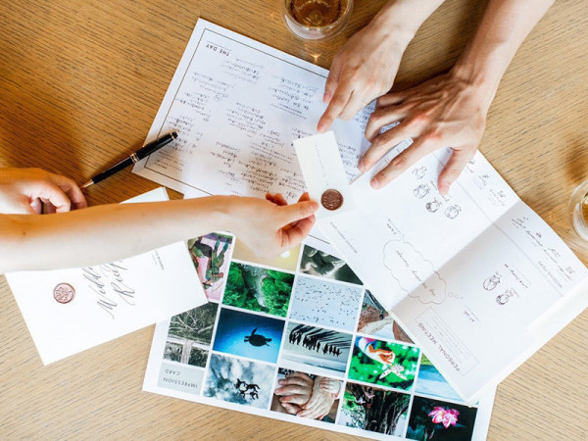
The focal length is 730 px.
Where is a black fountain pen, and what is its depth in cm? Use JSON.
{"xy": [133, 158], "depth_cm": 90.3}
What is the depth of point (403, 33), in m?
0.887
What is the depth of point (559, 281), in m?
0.901
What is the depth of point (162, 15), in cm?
91.9
